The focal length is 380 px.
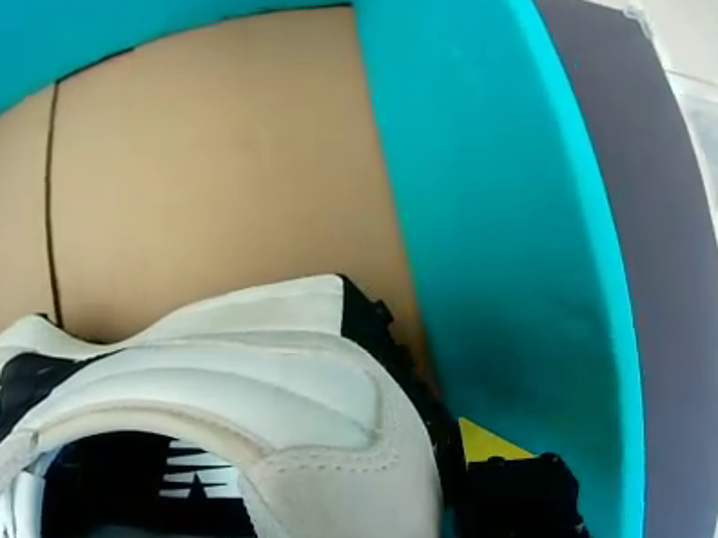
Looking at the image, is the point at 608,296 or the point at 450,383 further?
the point at 450,383

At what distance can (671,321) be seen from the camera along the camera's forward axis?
0.231 metres

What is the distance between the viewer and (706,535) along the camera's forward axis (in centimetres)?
22.7

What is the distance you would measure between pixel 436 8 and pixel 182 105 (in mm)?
152

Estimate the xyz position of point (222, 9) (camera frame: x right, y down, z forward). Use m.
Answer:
(-0.091, -0.156, 0.184)

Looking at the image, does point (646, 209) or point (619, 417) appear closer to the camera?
point (619, 417)

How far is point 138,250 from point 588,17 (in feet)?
1.302

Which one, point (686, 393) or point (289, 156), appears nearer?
point (289, 156)

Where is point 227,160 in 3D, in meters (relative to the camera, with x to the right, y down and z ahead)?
(-0.072, -0.058, 0.192)

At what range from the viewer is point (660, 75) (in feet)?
0.849

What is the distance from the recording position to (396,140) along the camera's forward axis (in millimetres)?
181

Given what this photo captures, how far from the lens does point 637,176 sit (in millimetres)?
238

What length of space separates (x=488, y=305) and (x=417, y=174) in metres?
0.069

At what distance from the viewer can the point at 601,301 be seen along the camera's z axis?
0.070 metres

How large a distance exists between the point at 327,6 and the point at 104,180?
0.171m

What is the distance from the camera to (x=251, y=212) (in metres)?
0.192

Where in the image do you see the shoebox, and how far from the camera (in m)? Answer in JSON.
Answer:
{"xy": [492, 162], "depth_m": 0.102}

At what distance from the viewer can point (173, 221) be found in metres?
0.186
